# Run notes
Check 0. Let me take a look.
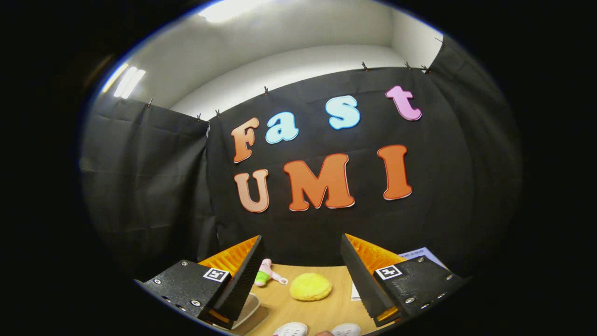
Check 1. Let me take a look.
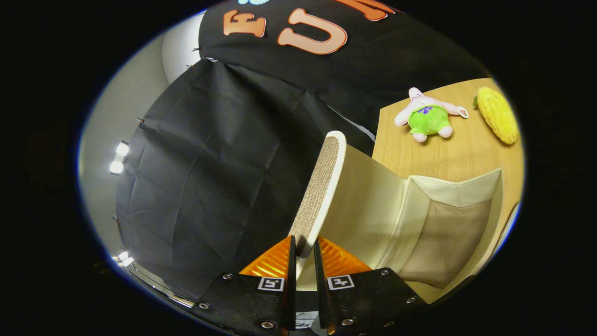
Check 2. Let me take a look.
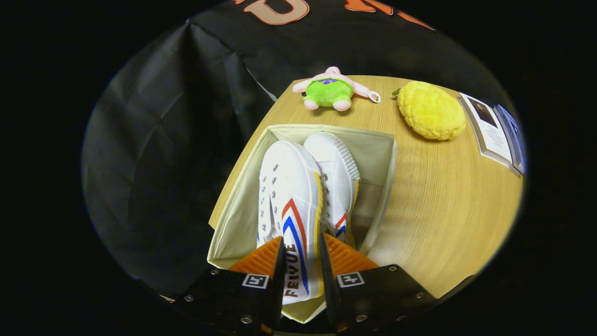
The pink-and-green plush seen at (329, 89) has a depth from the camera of 38.8 cm.
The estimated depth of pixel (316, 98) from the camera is 42.1 cm.
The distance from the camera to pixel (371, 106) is 41.0 cm.
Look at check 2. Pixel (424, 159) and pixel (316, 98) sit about 36.8 cm from each other.
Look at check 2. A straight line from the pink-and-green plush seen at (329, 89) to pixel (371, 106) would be 14.8 cm long.
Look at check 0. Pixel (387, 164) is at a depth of 76.9 cm.
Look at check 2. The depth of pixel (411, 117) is 26.8 cm.
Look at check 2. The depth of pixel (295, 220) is 13.2 cm.
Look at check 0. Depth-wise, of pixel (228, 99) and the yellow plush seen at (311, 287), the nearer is the yellow plush seen at (311, 287).
